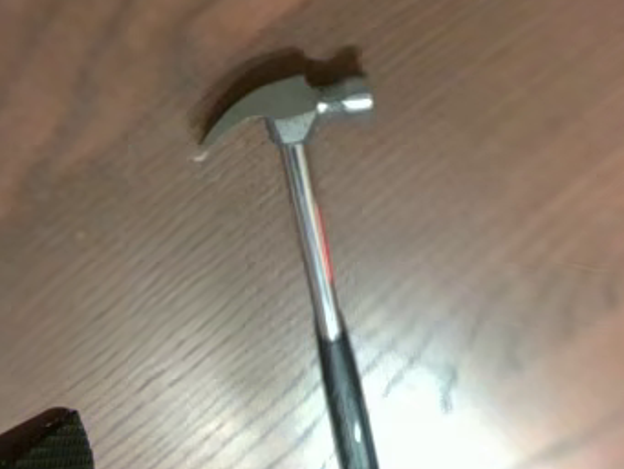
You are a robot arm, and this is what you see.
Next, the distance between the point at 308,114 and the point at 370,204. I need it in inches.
Straight line: 1.8 inches.
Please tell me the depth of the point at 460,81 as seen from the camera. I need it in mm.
Looks like 222 millimeters.
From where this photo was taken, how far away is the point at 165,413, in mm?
It's 257 millimeters away.
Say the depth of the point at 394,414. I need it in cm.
It's roughly 26.1 centimeters from the lens.
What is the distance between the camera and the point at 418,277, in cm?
Its depth is about 24.3 centimeters.
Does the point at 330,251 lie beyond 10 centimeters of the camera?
yes
